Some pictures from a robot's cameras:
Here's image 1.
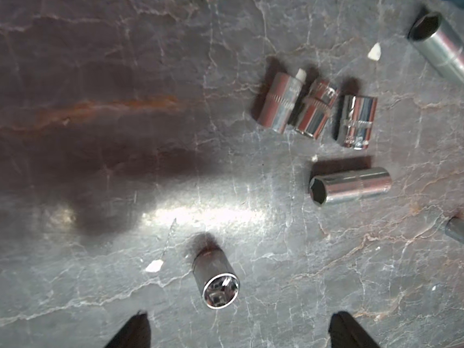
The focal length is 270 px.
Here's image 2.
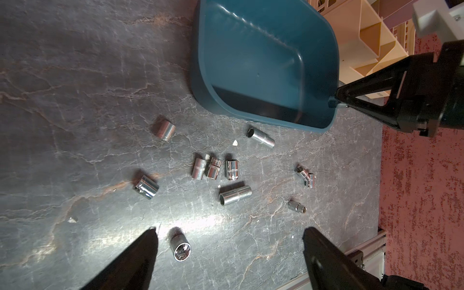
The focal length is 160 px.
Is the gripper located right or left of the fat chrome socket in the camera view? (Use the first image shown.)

Left.

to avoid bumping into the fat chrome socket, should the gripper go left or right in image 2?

Right.

